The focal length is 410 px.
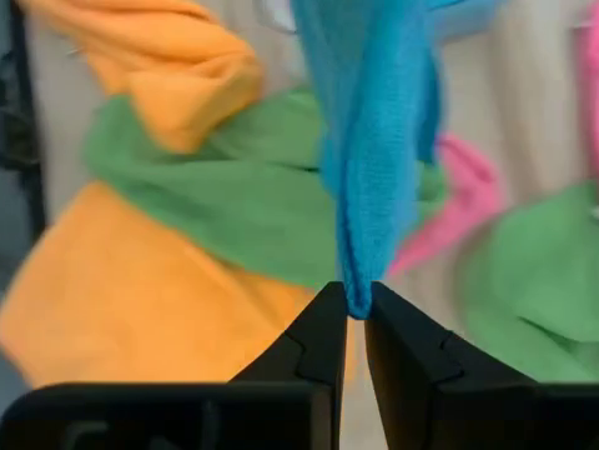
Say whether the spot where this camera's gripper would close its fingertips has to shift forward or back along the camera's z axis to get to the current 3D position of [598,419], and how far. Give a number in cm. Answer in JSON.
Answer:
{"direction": "back", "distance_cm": 7.4}

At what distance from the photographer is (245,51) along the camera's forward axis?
38.3 cm

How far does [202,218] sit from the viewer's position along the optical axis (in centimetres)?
36.8

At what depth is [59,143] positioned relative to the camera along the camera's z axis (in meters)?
0.404

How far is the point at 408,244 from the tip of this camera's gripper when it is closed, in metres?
0.271

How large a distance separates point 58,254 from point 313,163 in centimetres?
25.0

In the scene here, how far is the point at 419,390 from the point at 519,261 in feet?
1.149

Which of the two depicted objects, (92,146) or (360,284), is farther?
(92,146)

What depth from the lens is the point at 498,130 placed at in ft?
1.287

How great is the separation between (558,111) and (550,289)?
0.597ft

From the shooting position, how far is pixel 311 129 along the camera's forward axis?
0.380 m

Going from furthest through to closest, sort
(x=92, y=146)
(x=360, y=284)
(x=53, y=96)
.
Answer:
(x=53, y=96)
(x=92, y=146)
(x=360, y=284)

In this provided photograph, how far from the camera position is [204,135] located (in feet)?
1.195

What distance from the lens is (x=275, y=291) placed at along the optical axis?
0.370 m

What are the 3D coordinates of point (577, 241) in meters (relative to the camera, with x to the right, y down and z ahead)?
(0.262, 0.016, 0.364)

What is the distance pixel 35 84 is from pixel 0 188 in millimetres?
1053

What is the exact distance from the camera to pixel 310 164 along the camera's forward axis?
1.143ft

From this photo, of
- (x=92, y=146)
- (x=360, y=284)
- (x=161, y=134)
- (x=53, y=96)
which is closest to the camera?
(x=360, y=284)

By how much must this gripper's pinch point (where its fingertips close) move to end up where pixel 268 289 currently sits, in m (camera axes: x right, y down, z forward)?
(-0.044, 0.040, 0.263)

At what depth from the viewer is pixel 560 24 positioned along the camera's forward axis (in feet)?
1.329

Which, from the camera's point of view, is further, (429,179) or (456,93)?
(456,93)

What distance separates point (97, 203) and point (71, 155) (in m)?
0.058

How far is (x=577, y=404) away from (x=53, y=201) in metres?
0.448

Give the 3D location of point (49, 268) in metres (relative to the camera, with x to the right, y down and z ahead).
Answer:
(-0.228, 0.040, 0.379)

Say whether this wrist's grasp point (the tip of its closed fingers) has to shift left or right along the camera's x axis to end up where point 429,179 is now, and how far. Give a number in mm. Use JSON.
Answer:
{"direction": "right", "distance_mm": 95}

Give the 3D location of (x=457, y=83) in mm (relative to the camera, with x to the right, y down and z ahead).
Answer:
(160, -143, 399)
